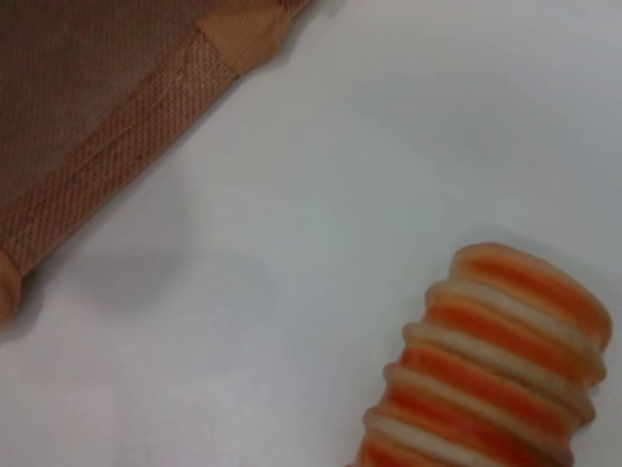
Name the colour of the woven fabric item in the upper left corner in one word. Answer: Brown
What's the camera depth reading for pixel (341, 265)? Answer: Approx. 23.1 cm.
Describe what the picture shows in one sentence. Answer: A ridged orange and cream object and part of a brown woven fabric item rest on a plain pale surface.
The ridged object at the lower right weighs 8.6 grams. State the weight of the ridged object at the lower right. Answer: The ridged object weighs 8.6 grams.
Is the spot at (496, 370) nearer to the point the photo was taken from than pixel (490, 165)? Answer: Yes.
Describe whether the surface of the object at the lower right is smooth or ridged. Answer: Its surface is ridged.
